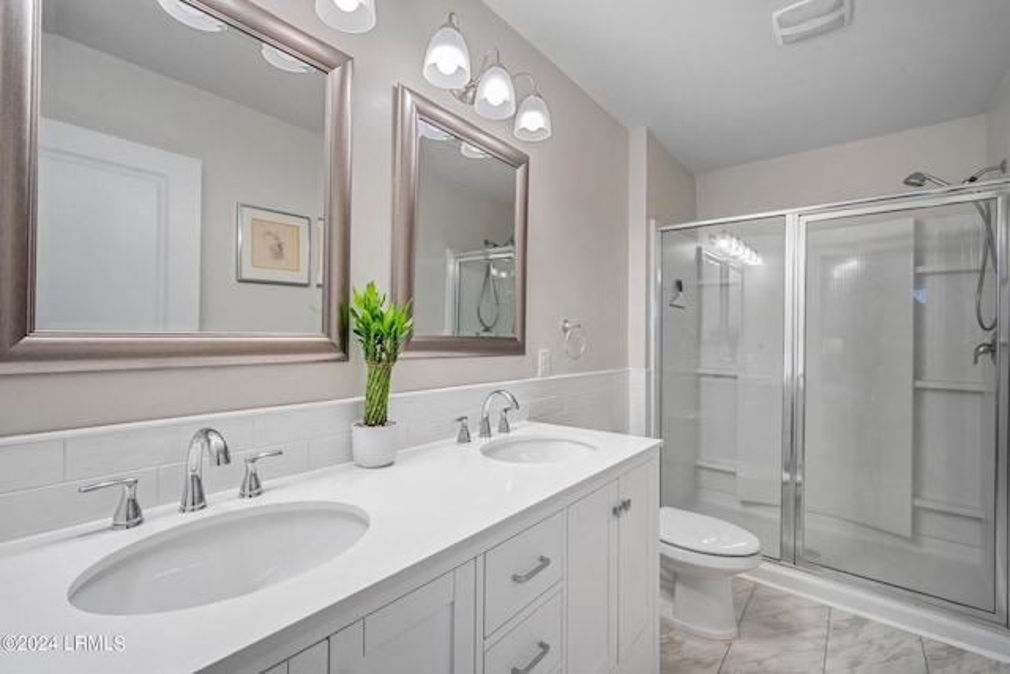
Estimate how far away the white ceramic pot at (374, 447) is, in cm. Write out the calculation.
Endpoints: (374, 425), (374, 468)
Real size ~ 10.7 cm
Size in pixels = 468 - 425 = 43 px
Focal length ~ 470 px
Depth = focal length * real size / size in pixels = 470 * 10.7 / 43 = 117.0 cm
